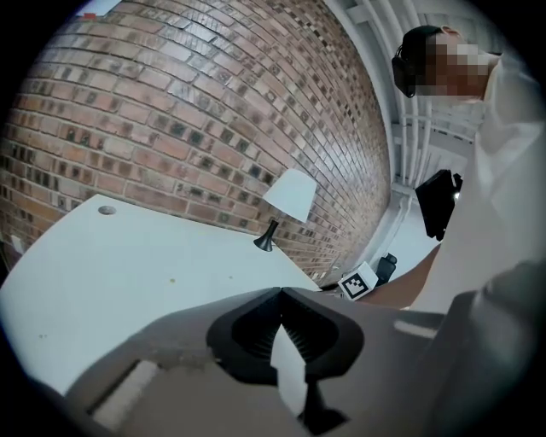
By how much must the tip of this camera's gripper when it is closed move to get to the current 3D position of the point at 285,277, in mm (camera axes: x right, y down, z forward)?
(22, 142, 328)

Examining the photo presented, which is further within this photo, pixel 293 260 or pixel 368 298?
pixel 293 260

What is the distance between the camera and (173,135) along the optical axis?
0.991ft

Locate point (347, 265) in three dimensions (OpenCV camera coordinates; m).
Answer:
(1.432, 0.857, 2.360)

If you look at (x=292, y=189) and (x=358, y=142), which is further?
(x=358, y=142)

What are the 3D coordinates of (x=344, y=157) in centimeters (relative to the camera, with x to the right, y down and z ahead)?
(49.4, -48.0, 82.7)

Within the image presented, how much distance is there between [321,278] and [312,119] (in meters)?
1.81

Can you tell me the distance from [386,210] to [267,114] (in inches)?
134.14

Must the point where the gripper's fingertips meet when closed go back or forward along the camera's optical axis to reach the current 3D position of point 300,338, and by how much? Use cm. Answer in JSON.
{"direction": "back", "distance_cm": 3.0}

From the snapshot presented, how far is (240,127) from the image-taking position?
41.0 centimetres

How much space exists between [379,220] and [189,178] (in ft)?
11.15

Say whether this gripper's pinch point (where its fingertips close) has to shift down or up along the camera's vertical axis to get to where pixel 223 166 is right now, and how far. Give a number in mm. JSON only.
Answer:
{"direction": "up", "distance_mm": 268}

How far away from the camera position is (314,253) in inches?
46.77

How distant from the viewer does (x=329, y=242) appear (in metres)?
1.28

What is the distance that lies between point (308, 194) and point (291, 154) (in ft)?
0.79

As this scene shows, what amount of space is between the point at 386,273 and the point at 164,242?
3.48m

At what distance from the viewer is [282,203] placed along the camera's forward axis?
0.47 m

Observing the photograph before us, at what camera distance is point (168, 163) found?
33.3 centimetres

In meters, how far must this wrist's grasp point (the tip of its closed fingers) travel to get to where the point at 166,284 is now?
0.24

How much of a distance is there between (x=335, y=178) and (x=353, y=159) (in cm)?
28.1

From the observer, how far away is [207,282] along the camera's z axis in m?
0.25

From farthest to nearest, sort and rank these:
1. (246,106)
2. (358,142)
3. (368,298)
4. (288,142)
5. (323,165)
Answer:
(358,142) → (323,165) → (288,142) → (246,106) → (368,298)

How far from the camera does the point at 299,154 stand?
0.61 meters

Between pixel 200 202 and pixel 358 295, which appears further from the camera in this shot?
pixel 200 202

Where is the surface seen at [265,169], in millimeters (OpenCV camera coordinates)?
(-49, -238, 550)

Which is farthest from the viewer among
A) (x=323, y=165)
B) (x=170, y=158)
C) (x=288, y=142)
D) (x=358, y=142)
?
(x=358, y=142)

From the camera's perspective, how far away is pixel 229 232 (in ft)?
1.81
